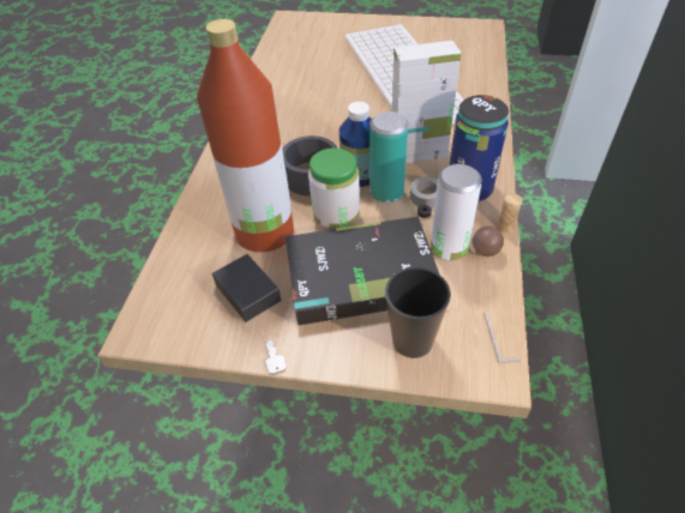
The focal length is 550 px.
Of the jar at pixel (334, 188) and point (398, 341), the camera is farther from the jar at pixel (334, 188).
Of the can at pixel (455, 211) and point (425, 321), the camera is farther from the can at pixel (455, 211).
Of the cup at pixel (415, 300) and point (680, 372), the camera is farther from point (680, 372).
